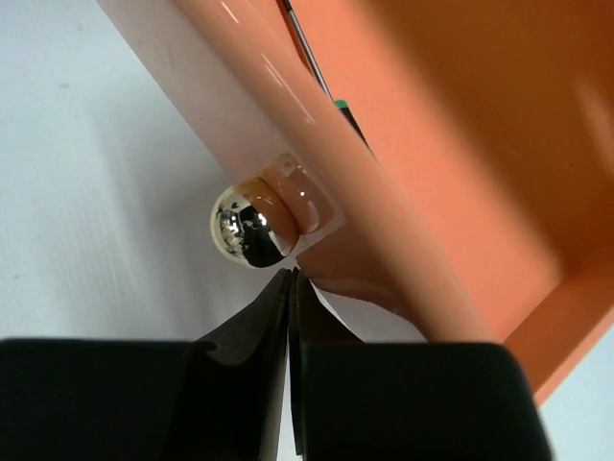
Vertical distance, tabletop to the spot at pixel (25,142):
0.0 cm.
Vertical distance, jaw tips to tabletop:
15.4 cm.
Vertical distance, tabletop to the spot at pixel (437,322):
22.7 cm.
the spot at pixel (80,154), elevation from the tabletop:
0.0 cm.
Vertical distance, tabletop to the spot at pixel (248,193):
19.5 cm.
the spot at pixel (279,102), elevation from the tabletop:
23.1 cm.
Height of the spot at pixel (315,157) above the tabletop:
23.0 cm.
